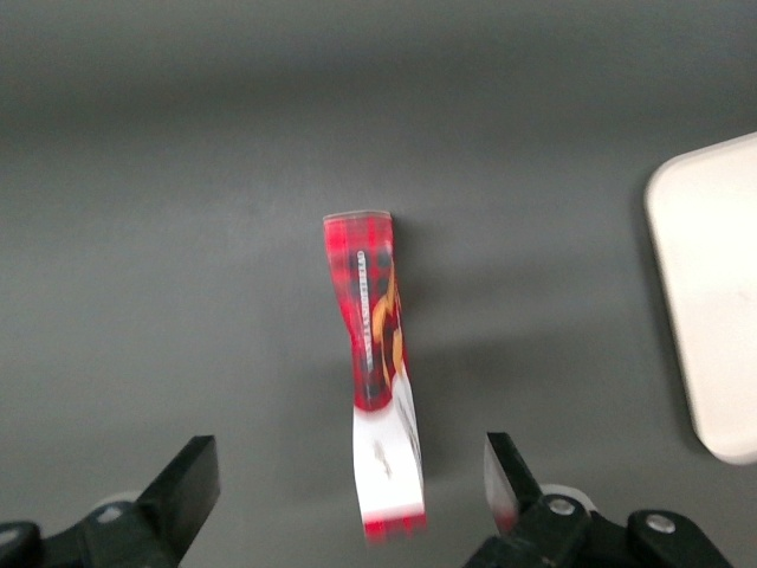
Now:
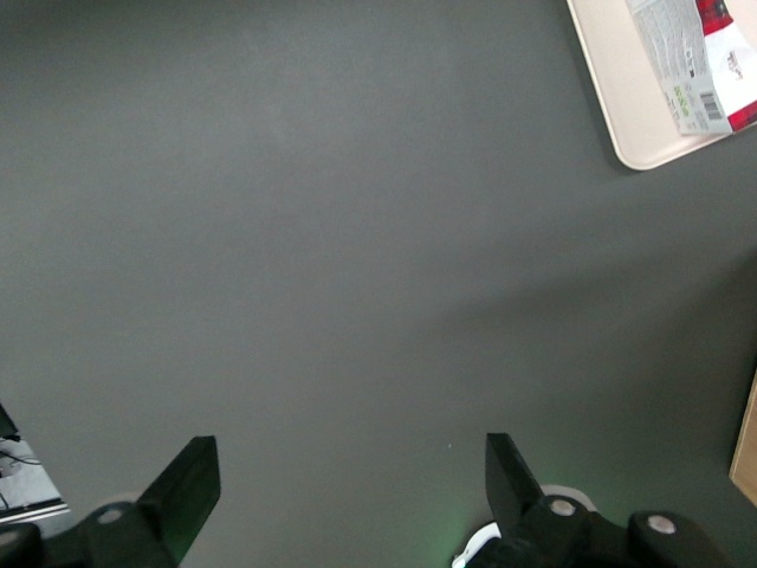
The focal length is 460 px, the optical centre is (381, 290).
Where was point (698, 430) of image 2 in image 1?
out of view
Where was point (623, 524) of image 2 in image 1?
on the gripper
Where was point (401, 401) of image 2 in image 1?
out of view
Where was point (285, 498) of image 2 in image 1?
out of view
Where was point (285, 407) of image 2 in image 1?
out of view
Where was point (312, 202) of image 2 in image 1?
[283, 457]
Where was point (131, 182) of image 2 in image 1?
[3, 395]
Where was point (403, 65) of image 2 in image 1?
[439, 295]
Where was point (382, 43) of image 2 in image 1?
[414, 263]
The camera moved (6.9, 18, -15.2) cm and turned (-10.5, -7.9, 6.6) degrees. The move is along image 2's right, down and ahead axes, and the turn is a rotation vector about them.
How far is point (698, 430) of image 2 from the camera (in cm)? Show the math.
Match in image 1: out of view, so can't triangulate
Estimated depth ≈ 61.1 cm
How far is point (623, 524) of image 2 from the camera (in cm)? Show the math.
Match in image 1: it moves with the camera, so can't triangulate
Estimated depth ≈ 63.4 cm
